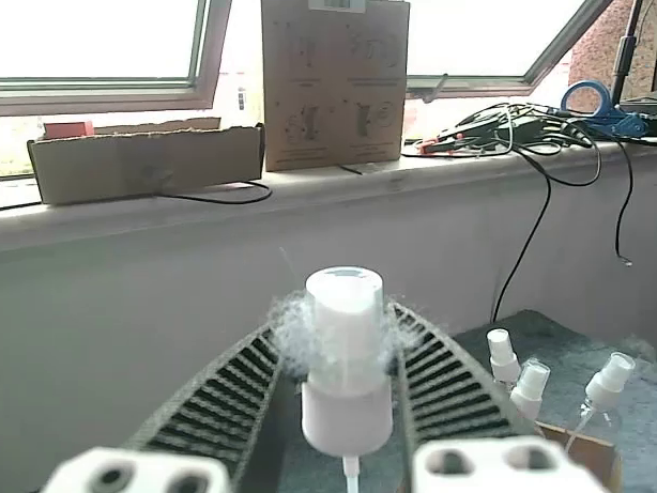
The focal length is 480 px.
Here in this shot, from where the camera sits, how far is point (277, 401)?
0.106 metres

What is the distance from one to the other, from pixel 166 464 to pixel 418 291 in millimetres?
602

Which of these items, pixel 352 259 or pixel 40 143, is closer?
pixel 40 143

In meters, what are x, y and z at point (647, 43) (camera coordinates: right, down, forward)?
(0.842, -0.536, 1.272)

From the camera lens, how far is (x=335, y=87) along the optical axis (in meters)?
0.536

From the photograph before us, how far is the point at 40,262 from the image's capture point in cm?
41.3

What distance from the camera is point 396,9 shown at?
546 millimetres

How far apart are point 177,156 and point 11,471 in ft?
1.071

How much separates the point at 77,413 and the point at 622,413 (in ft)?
1.901

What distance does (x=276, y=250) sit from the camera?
1.734 feet

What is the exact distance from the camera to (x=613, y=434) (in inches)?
20.23

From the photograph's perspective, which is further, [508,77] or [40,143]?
[508,77]

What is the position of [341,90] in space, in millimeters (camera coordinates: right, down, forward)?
(15, -175, 542)

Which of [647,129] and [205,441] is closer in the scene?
[205,441]

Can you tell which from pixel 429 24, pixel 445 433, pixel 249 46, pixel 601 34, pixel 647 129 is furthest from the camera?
pixel 601 34

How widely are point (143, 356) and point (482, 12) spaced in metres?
1.051

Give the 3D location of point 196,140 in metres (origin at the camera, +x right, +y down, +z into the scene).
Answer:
(-0.111, -0.089, 0.408)

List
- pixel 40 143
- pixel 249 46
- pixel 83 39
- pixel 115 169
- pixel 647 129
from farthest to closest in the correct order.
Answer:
1. pixel 647 129
2. pixel 83 39
3. pixel 249 46
4. pixel 115 169
5. pixel 40 143

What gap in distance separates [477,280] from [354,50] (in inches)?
14.74

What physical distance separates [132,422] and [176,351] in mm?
83

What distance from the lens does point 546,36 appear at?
1263 mm

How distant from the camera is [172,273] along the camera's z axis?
47.6 cm

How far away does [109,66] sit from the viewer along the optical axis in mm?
696
